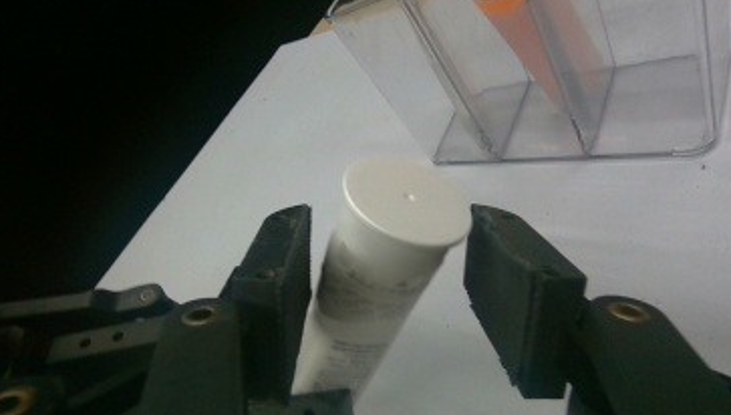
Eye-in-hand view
more distant of the surface at (x=627, y=204) / the surface at (x=381, y=272): The surface at (x=627, y=204)
the surface at (x=564, y=327) camera depth: 0.074 meters
true distance the surface at (x=331, y=63) to the surface at (x=123, y=256): 0.292 meters
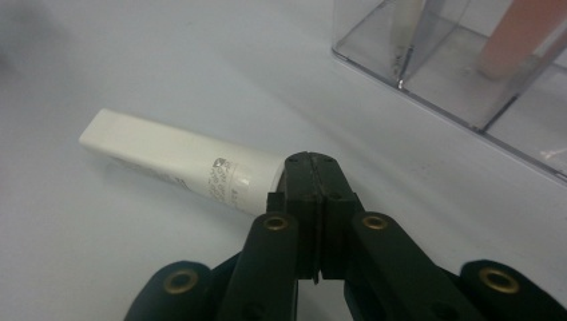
more distant of the surface at (x=405, y=36) / the surface at (x=201, y=26): The surface at (x=201, y=26)
the surface at (x=338, y=28) camera depth: 0.162 meters
true distance the surface at (x=201, y=26) to the surface at (x=405, y=36): 0.121 meters
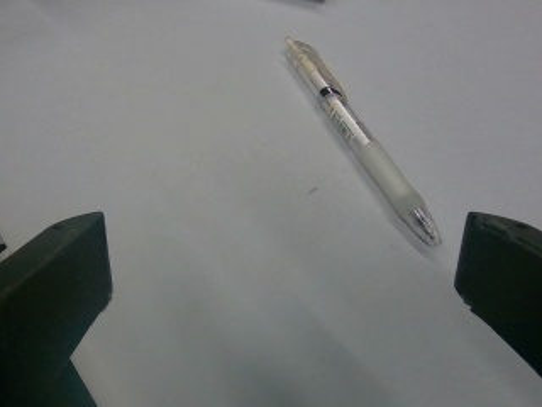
more distant of the surface at (x=14, y=75) / the surface at (x=459, y=355): The surface at (x=14, y=75)
the surface at (x=170, y=345) camera depth: 0.137 meters
true distance the surface at (x=351, y=182) to the surface at (x=170, y=345): 0.106 meters
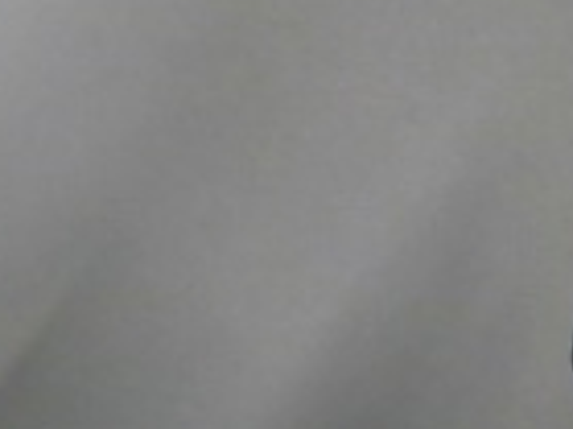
the surface at (x=290, y=167) camera depth: 0.144 meters
true distance the surface at (x=175, y=47) to the surface at (x=377, y=6): 0.035 meters
